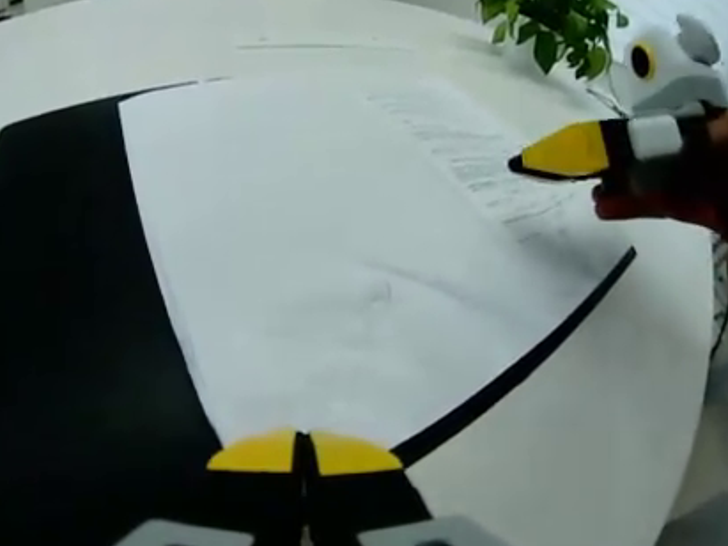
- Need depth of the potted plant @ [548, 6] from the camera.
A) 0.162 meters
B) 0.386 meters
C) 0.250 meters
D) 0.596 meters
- D
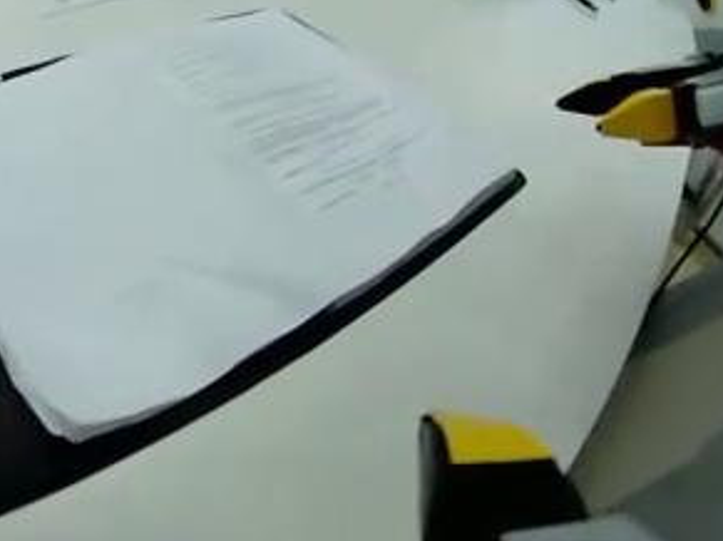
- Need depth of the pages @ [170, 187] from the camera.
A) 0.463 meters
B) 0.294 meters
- B
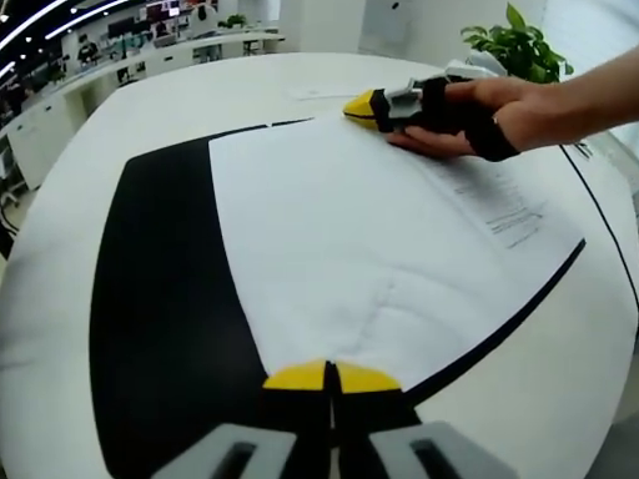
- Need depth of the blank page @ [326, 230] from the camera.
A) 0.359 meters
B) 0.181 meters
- B
